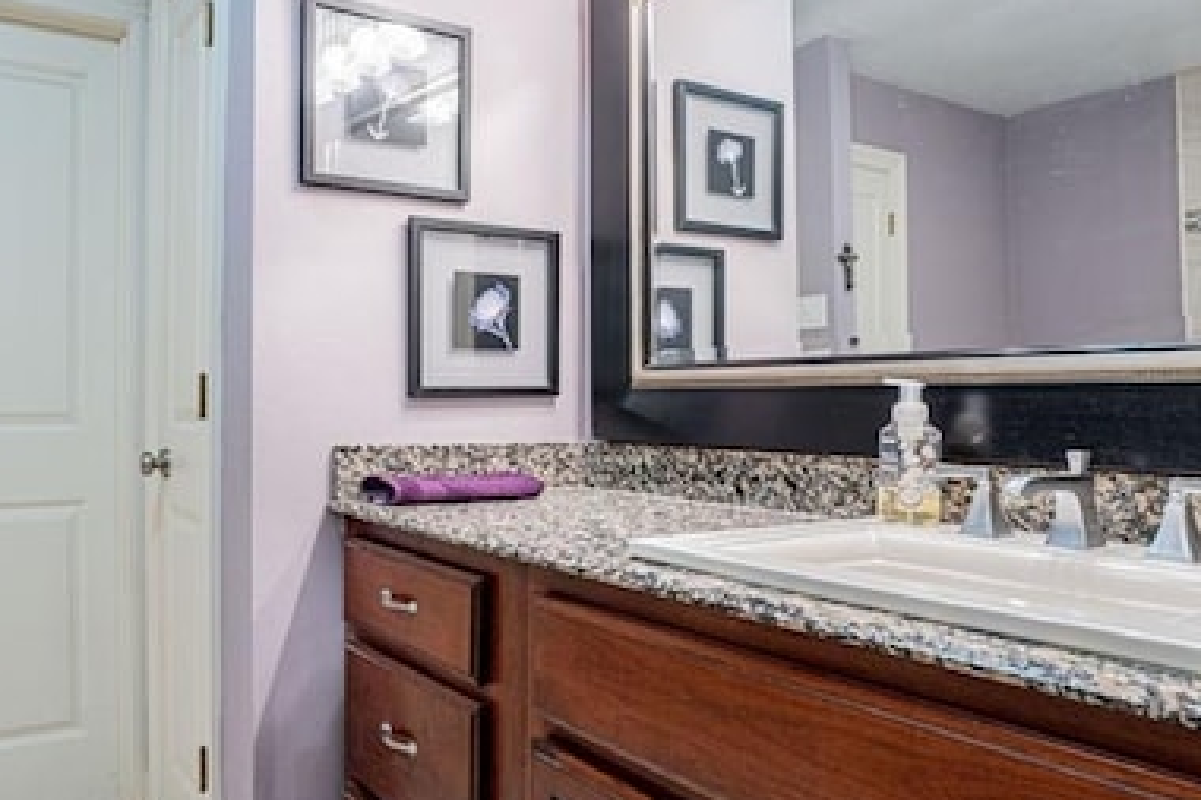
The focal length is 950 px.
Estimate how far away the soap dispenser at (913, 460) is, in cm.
125.9
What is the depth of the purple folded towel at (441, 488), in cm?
159.8
